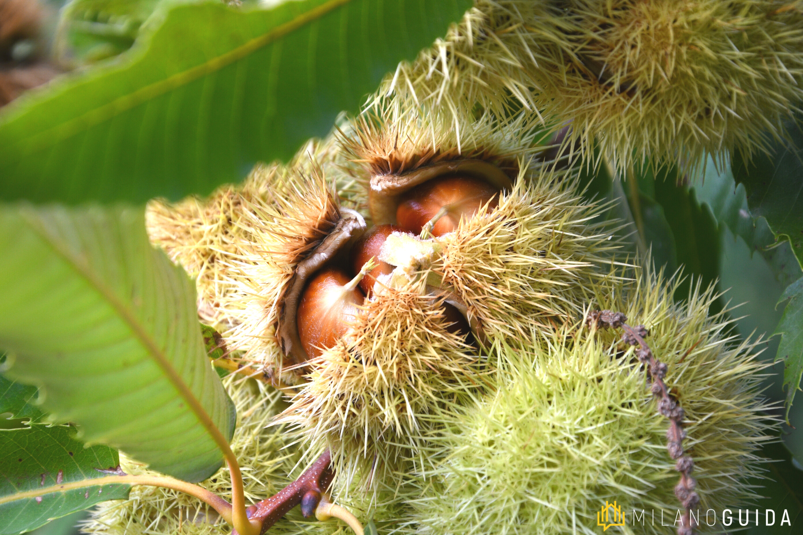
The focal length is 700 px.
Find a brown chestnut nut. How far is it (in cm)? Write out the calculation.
Pixel: (444, 203)
Edge pixels: (396, 216), (497, 188)
Size in the image = sqrt((497 - 396)**2 + (216 - 188)**2) = 105 px
Physical size ~ 2.5 cm
Distance = focal length * physical size / size in the image = 700 * 2.5 / 105 = 16.7 cm
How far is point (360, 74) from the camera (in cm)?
12.2
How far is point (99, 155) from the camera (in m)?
0.099
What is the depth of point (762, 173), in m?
0.175
